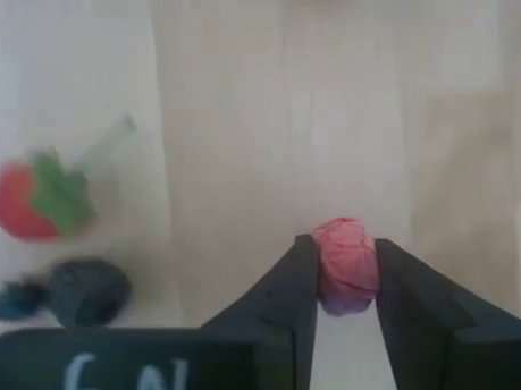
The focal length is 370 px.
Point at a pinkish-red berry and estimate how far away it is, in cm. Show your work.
Pixel: (343, 263)
Endpoints: (340, 218), (353, 313)
Span in pixels = √((353 - 340)² + (313 - 218)²) = 96 px
Real span ≈ 2.7 cm
Distance from the camera = focal length × real span / span in pixels = 370 × 2.7 / 96 = 10.4 cm
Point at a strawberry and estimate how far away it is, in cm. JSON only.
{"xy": [31, 198], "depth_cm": 11.5}
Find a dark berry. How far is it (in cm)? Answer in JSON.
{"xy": [82, 288], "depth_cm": 11.3}
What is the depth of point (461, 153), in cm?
15.5
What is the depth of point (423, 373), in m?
0.072
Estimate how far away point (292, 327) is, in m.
0.060
